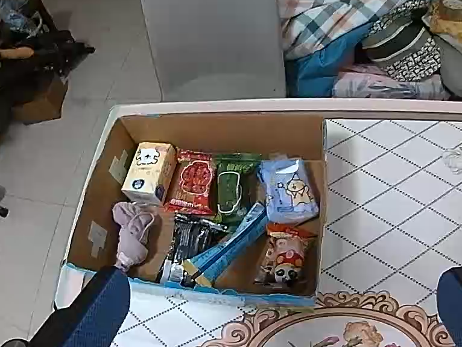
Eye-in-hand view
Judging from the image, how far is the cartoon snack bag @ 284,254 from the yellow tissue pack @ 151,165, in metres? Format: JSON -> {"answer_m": 0.249}
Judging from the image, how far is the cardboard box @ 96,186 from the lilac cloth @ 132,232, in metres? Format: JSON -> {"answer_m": 0.087}
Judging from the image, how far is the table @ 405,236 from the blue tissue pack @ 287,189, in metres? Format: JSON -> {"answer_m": 0.183}
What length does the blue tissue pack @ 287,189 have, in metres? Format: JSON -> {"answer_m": 0.098}
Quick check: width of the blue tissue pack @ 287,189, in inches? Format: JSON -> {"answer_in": 2.5}
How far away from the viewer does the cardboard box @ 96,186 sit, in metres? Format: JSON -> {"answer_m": 0.497}
